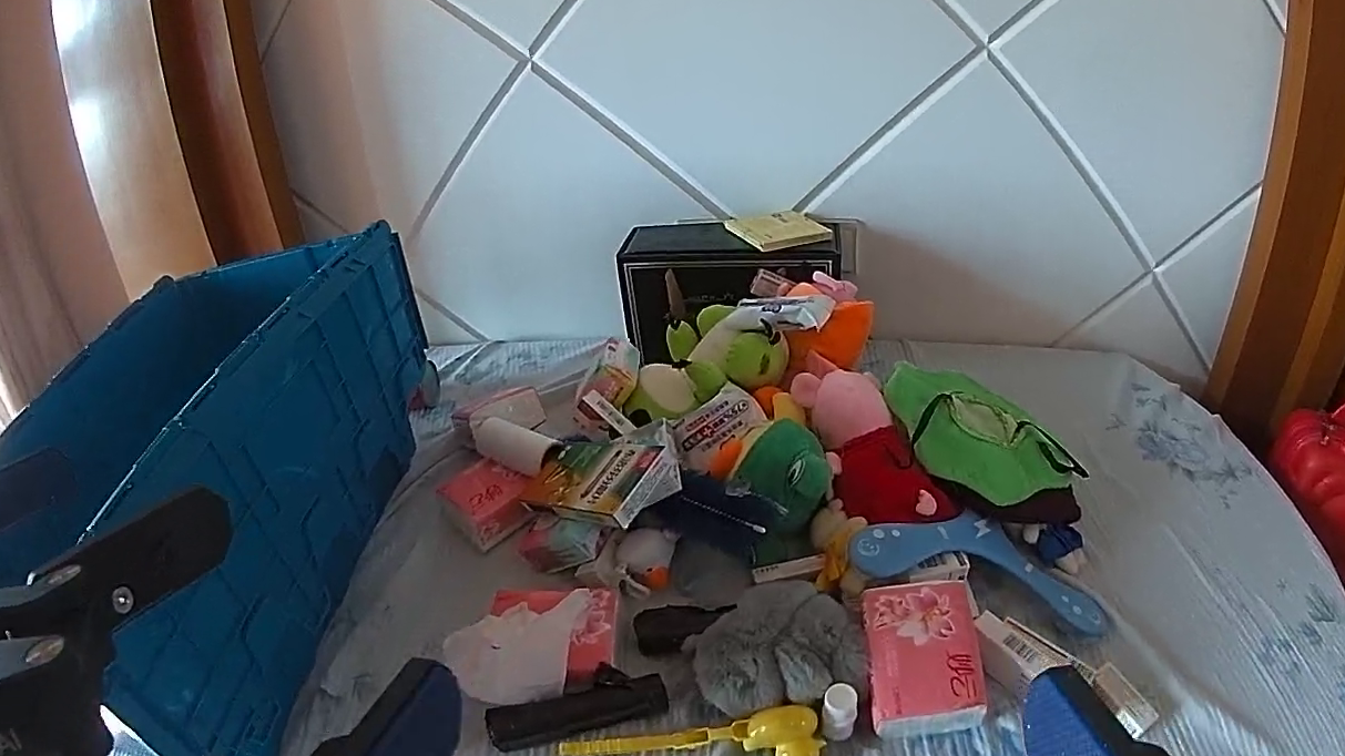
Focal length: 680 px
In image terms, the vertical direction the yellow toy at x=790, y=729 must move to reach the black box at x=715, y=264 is up.
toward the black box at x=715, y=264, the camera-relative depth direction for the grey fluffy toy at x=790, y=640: farther
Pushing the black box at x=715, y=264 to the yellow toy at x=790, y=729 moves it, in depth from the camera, closer
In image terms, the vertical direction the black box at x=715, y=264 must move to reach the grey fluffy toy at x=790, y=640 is down.
